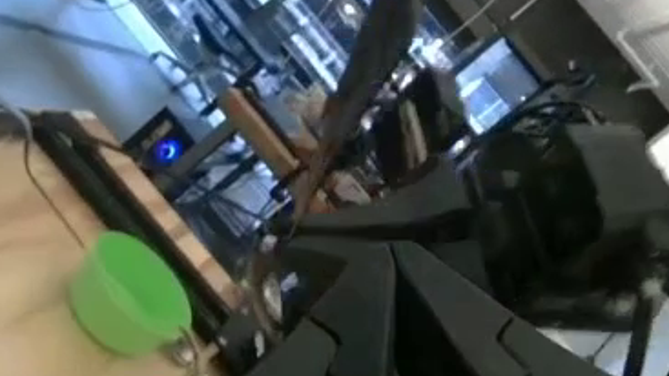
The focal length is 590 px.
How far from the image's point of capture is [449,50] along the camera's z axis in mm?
4474

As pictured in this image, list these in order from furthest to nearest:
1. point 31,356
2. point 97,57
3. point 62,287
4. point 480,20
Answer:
point 480,20, point 97,57, point 62,287, point 31,356

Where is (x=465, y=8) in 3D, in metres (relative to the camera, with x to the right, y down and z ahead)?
(0.997, -1.363, 4.419)

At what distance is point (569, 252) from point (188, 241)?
0.650 meters

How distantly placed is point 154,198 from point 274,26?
148.59 inches

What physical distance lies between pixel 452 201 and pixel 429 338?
170mm

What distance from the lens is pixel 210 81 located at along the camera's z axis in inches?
173.74

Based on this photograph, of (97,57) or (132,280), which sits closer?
(132,280)

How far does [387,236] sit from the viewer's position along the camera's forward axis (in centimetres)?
23.8

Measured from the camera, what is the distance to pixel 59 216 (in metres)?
0.602

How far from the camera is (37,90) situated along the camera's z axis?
2.742 metres

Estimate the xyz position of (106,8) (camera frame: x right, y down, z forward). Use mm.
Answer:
(-1754, -1384, 4512)

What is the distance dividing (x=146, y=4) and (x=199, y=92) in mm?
764

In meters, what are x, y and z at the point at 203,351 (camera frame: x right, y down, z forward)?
(-0.142, 0.176, 0.646)

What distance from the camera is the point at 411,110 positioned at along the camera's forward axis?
297 millimetres

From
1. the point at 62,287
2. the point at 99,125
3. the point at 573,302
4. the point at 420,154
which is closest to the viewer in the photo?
the point at 573,302

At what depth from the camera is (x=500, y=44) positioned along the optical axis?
4.478m

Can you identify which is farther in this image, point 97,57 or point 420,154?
point 97,57

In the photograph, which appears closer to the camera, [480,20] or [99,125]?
[99,125]

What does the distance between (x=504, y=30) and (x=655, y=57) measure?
3.635 ft

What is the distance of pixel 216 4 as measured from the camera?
4359 millimetres

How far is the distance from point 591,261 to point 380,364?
0.590 feet

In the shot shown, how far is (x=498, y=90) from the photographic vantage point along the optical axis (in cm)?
450.6
